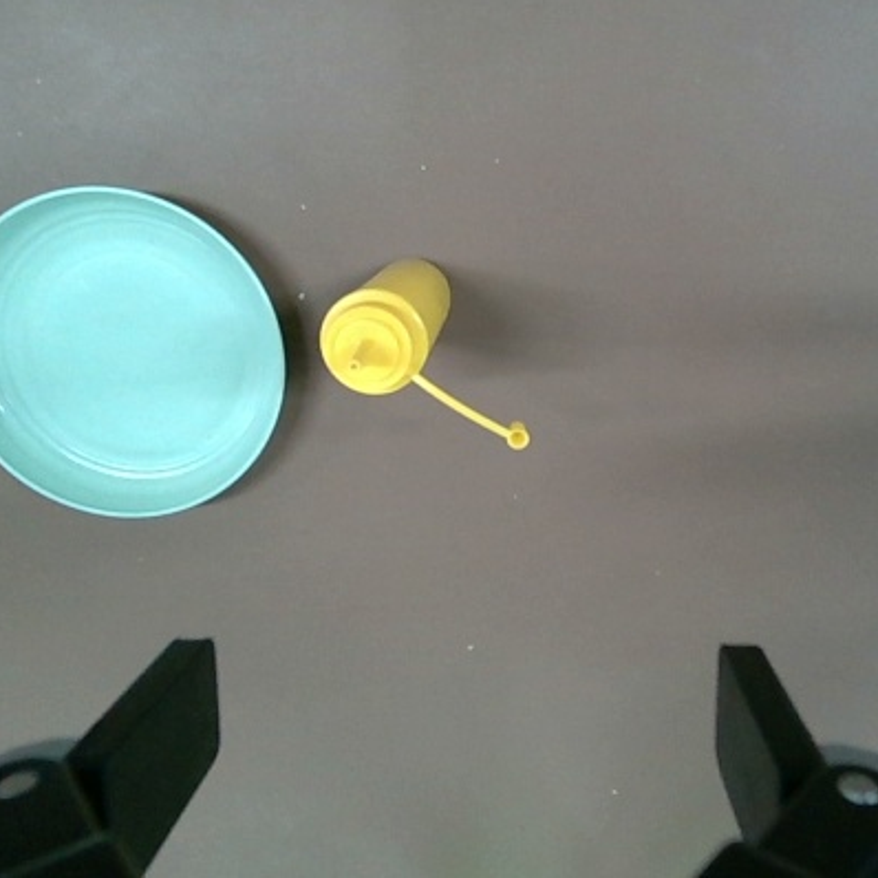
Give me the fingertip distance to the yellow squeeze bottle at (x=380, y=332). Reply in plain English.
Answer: Distance from the claw tips to the yellow squeeze bottle at (x=380, y=332) is estimated at 222 millimetres.
